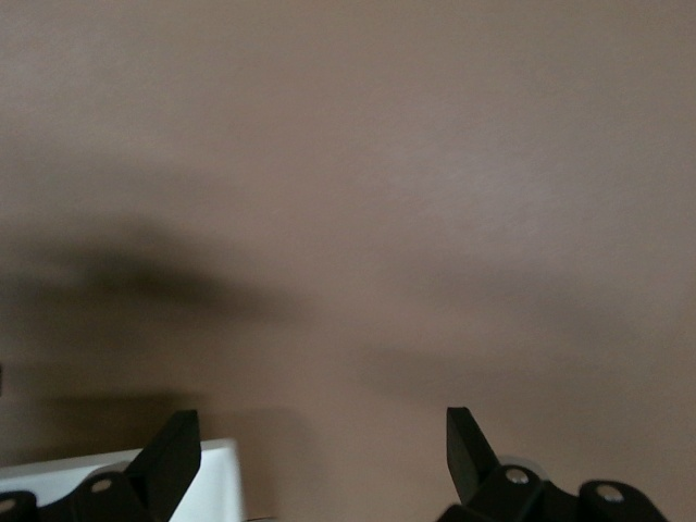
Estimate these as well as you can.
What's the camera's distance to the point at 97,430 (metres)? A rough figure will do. Its depth is about 0.33 m.
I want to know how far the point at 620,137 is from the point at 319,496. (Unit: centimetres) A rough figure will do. approx 40 cm
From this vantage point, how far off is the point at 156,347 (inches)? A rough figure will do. Around 13 in.
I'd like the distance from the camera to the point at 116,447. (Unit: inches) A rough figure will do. Around 13 in.
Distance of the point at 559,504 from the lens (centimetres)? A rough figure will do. Close to 10 cm.
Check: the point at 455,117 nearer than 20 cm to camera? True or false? false
